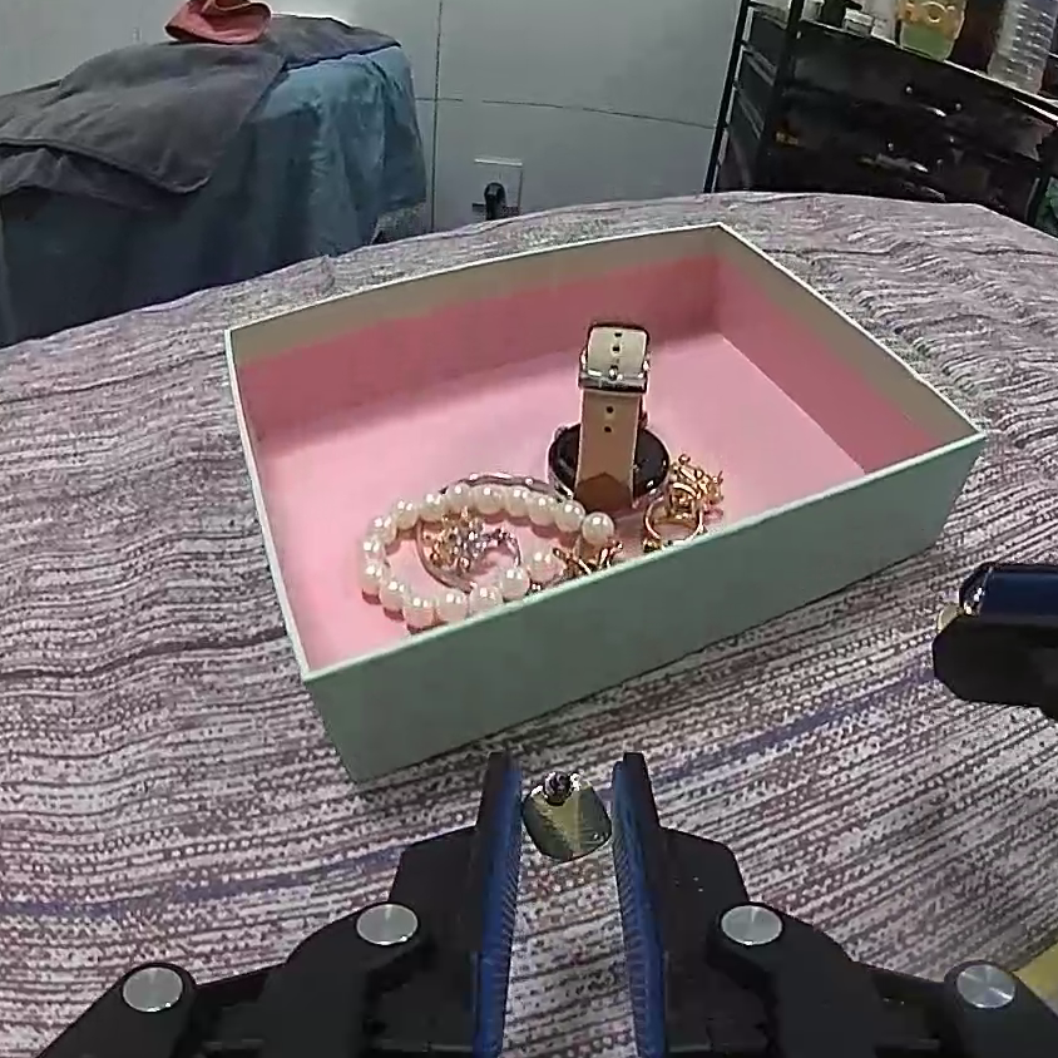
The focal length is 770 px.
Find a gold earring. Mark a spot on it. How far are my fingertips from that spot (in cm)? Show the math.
Where the fingertips would meet: pixel (559, 778), depth ≈ 13.1 cm
Gold earring: pixel (567, 825), depth ≈ 11.7 cm
Ahead = object depth - fingertip depth = 11.7 - 13.1 = -1.4 cm
Right of the fingertips ≈ 0.1 cm
Down from the fingertips ≈ 0.4 cm
Total distance = sqrt(ahead^2 + right^2 + down^2) = sqrt((-1.4)^2 + 0.1^2 + 0.4^2) = 1.5 cm
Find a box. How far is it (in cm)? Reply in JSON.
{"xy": [639, 634], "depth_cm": 18.7}
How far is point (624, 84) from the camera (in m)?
1.089
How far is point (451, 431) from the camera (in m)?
0.269
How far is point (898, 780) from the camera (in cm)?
18.0
